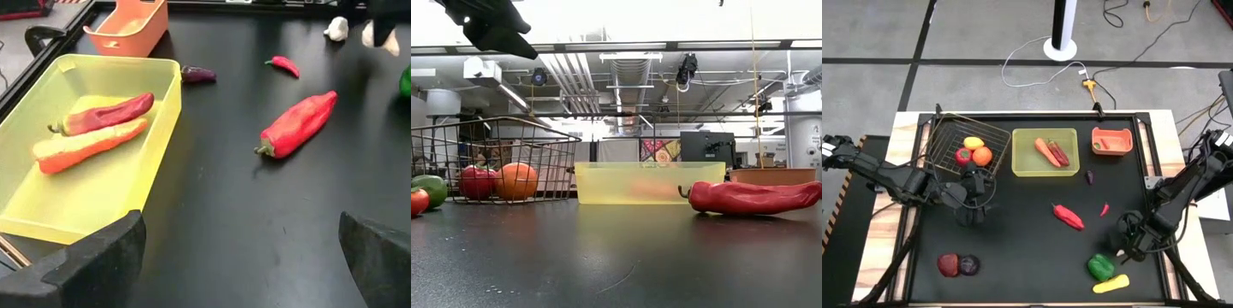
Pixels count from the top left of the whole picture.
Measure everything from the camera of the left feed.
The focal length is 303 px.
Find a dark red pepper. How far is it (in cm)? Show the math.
Pixel: (103, 114)
Endpoints: (51, 130), (153, 102)
Apparent size = √((153 - 51)² + (130 - 102)²) = 106 px
Actual size ≈ 14.0 cm
Depth = focal length · actual size / apparent size = 303 · 14.0 / 106 = 40.0 cm
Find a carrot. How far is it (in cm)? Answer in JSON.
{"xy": [89, 148], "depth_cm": 37.8}
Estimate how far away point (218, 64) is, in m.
0.495
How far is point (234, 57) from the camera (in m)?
0.503
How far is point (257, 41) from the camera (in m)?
0.525
